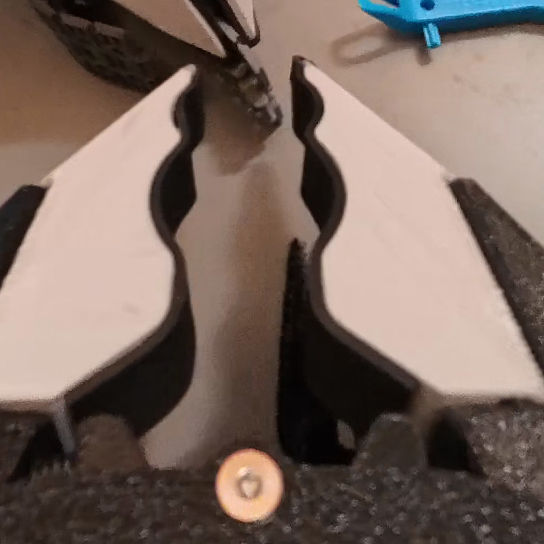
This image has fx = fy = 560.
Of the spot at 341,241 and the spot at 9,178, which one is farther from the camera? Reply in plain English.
For the spot at 9,178 versus the spot at 341,241, the deeper object is the spot at 9,178.
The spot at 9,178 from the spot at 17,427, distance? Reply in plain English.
Measured in 3D, the distance from the spot at 9,178 to the spot at 17,427 is 14.4 cm.
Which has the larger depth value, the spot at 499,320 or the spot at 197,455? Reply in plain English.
Depth comparison of the spot at 499,320 and the spot at 197,455: the farther is the spot at 197,455.
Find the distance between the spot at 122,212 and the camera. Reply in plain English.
Along the camera's viewing axis, the spot at 122,212 is 8.8 cm out.
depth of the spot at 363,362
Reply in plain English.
From the lens, the spot at 363,362 is about 7.2 cm away.
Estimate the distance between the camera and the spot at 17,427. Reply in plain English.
The spot at 17,427 has a depth from the camera of 6.6 cm.
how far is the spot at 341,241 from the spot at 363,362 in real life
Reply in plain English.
The distance from the spot at 363,362 to the spot at 341,241 is 1.9 cm.
